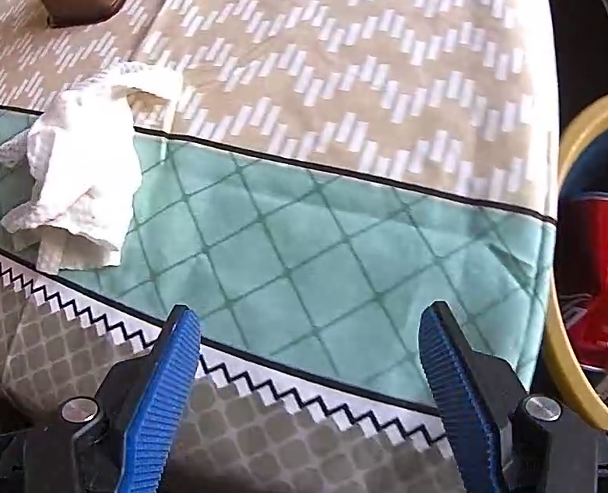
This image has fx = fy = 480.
| sensor-to-spot at pixel x=473, y=88 distance (centimeters) | 20.2 |
| sensor-to-spot at pixel x=486, y=415 distance (centimeters) | 7.8 |
| sensor-to-spot at pixel x=193, y=13 distance (centimeters) | 24.9 |
| sensor-to-spot at pixel x=178, y=57 distance (centimeters) | 23.9 |
| sensor-to-spot at pixel x=239, y=456 distance (centimeters) | 16.9 |
| sensor-to-spot at pixel x=505, y=57 distance (centimeters) | 20.4 |
